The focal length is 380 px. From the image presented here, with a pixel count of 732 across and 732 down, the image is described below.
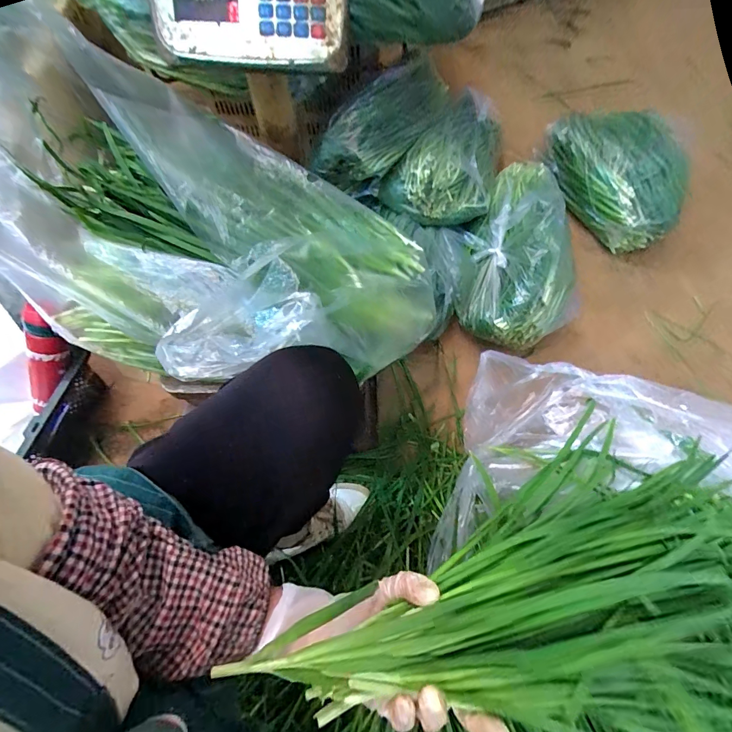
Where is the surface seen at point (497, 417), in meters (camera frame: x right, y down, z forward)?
(0.218, 0.086, 0.637)

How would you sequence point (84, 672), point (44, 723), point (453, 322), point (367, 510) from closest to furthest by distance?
point (44, 723) → point (84, 672) → point (367, 510) → point (453, 322)

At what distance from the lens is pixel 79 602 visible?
0.219 m

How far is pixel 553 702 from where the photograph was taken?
292 mm

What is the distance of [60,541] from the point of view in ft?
0.692

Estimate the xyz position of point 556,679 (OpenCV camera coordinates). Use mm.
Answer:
(148, 243, 298)

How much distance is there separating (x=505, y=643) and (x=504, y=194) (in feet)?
3.019

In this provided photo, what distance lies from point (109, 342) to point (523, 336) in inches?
28.27

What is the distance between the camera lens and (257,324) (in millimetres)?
362

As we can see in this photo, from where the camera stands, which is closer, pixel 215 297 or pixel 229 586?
pixel 229 586

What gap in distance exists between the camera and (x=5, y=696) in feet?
0.576

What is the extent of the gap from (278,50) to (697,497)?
0.777m

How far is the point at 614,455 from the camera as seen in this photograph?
0.453m

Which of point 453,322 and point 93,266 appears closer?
point 93,266

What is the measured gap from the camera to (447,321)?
831mm

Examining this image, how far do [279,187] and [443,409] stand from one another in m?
0.566

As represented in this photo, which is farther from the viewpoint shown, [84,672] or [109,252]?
[109,252]

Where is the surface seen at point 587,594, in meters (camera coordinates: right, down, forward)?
(0.178, 0.184, 0.309)

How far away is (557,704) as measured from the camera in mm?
292

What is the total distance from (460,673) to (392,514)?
1.288 feet

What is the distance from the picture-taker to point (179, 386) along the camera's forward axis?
22.37 inches

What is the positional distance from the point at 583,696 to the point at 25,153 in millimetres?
779

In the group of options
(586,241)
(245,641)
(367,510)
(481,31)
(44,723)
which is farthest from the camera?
(481,31)
